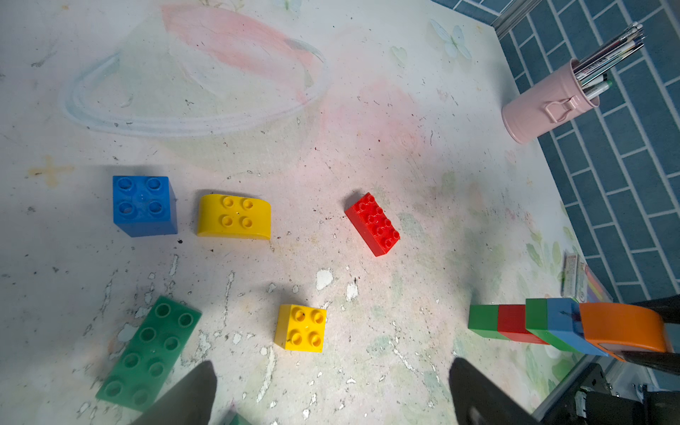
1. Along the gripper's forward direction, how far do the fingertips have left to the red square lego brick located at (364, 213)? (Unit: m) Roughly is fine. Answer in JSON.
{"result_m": 0.18}
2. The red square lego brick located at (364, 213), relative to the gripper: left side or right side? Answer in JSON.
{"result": "right"}
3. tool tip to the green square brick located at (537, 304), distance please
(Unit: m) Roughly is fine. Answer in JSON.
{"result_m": 0.27}
